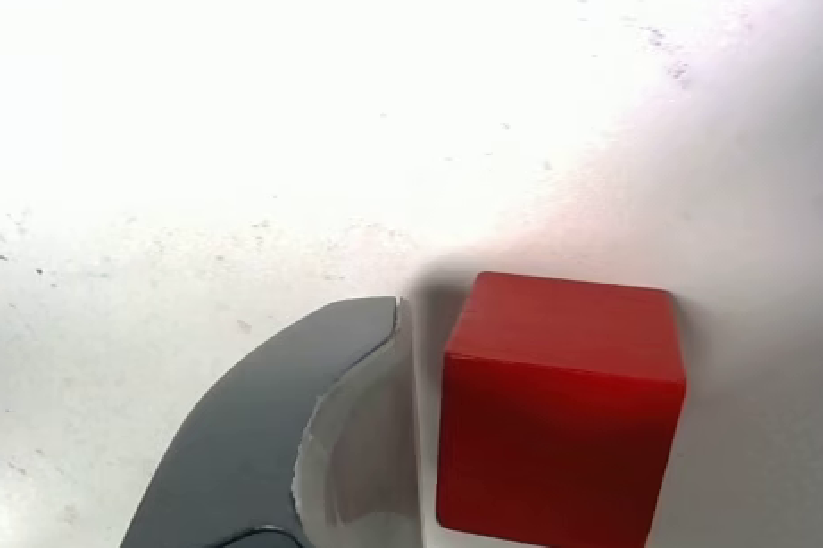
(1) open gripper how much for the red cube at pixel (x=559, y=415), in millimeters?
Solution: 39 mm
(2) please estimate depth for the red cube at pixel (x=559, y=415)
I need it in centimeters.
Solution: 11.9 cm
